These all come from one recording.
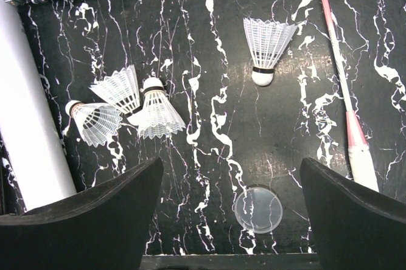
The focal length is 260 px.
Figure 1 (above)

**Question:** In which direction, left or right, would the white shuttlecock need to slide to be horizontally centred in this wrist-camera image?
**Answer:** Left.

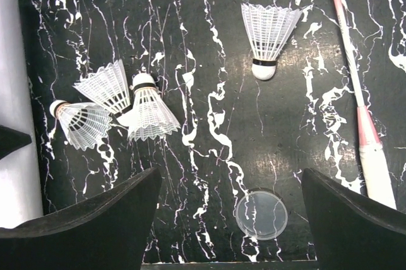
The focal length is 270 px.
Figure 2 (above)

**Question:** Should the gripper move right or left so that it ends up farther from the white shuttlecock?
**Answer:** Left.

